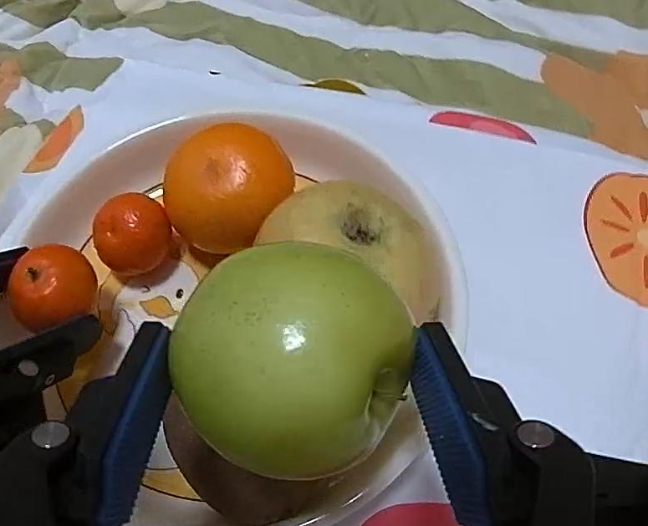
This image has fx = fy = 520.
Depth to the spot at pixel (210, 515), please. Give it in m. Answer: Roughly 0.164 m.
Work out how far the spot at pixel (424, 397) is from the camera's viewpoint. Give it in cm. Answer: Roughly 10.3 cm.
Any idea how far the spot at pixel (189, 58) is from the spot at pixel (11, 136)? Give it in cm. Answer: Roughly 25.6 cm.
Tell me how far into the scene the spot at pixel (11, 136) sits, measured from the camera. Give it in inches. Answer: Roughly 21.7 in.
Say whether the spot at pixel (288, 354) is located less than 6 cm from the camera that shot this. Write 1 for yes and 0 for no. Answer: 0
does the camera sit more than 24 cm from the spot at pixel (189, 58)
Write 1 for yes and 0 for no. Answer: 1
